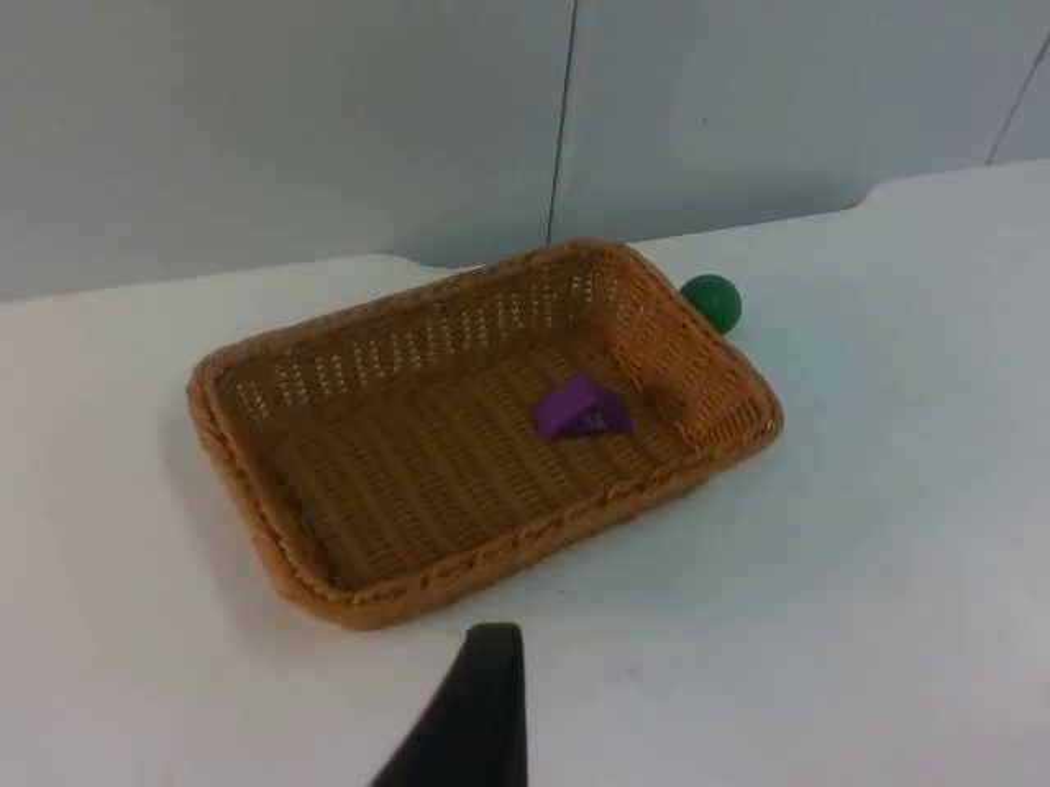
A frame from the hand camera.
Is the width of the purple triangular block above 2 centimetres?
A) Yes
B) No
Answer:
A) Yes
How far are the basket near 369,438 and the purple triangular block near 581,409 from each other?
A) 20.8 centimetres
B) 8.2 centimetres
C) 13.0 centimetres
Answer:
C) 13.0 centimetres
What's the real length of the purple triangular block, longest dimension?
A) 5.7 centimetres
B) 3.3 centimetres
Answer:
A) 5.7 centimetres
In this picture, how far from the camera is the basket?
A) 61.4 centimetres
B) 30.1 centimetres
Answer:
A) 61.4 centimetres
